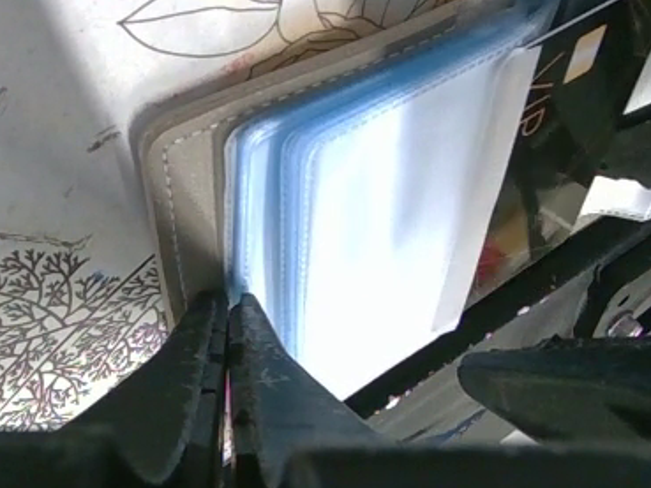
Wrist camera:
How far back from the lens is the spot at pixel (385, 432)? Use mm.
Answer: The spot at pixel (385, 432) sits about 272 millimetres away.
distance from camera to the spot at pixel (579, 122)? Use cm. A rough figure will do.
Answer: Maybe 18 centimetres.
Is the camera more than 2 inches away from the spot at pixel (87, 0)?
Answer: Yep
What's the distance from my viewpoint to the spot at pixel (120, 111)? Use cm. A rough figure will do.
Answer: I'd say 11 centimetres.
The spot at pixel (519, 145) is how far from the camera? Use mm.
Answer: Roughly 168 millimetres.
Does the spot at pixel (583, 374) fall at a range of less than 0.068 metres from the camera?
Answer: Nope
